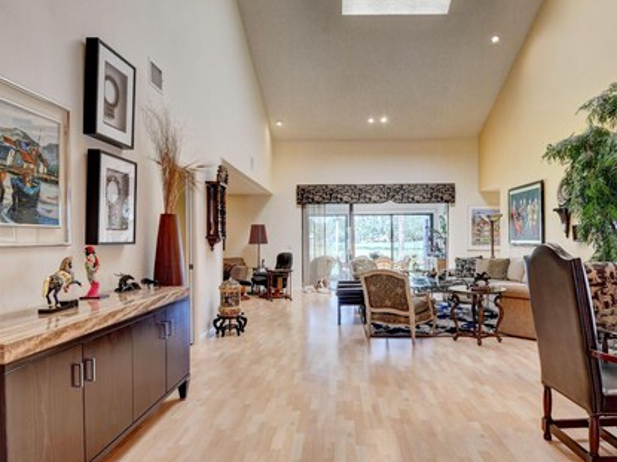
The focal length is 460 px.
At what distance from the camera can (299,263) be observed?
10.8m

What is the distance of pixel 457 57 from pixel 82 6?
6.68 metres

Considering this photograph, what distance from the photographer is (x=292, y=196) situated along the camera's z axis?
35.5ft

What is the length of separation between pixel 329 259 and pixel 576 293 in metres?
8.64

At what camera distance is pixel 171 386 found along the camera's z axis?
3.29m

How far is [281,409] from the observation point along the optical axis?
3.35m

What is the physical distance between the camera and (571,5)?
6.29m

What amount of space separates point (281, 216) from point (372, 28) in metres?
4.69

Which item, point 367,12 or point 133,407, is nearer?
point 133,407

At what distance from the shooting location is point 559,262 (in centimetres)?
230

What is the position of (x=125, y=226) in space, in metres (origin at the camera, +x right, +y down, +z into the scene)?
(-1.38, -0.03, 3.63)

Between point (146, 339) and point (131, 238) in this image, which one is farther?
point (131, 238)

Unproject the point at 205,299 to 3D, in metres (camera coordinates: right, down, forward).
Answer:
(-1.29, 0.88, 5.99)

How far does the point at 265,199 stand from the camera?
1094cm

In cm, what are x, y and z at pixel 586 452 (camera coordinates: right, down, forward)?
(146, 116, 232)

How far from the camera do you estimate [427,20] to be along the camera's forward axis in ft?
24.2

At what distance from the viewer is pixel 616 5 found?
5283 millimetres

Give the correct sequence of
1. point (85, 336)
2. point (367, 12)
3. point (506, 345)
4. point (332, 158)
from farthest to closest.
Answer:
point (332, 158) → point (367, 12) → point (506, 345) → point (85, 336)

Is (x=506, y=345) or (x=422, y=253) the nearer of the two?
(x=506, y=345)

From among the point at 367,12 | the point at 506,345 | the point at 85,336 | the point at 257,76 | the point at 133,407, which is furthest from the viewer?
the point at 257,76

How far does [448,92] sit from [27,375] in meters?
8.77

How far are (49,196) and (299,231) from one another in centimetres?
822

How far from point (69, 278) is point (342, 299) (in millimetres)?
4682
